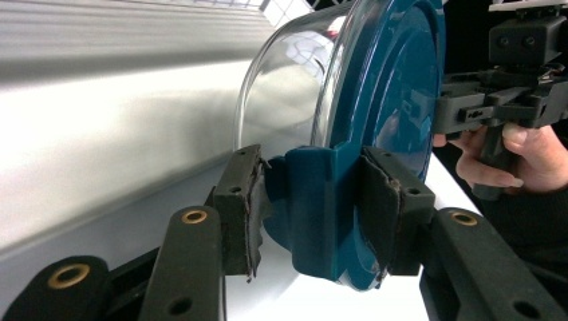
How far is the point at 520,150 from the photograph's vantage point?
0.228 meters

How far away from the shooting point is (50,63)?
16.2 cm

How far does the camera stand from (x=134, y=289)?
0.202ft

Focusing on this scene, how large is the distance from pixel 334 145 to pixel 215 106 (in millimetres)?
146

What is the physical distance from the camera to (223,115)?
0.732ft

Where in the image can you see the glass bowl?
(288,80)

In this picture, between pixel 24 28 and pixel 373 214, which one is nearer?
pixel 373 214

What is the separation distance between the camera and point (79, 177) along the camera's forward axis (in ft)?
0.464

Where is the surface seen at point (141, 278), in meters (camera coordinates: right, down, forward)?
(-0.032, 0.027, 0.065)

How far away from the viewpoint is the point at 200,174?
0.653ft

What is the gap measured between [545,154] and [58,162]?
1.092 ft

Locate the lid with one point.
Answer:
(394,87)

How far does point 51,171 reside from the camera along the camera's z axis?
0.445ft

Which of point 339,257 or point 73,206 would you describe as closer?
point 339,257

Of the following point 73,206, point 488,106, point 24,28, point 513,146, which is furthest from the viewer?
point 513,146

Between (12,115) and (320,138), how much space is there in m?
0.147

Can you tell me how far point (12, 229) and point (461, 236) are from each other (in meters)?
0.159

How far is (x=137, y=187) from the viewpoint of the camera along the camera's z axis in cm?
15.7

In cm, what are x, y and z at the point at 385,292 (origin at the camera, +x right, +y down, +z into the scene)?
(8.5, 11.1, 24.3)
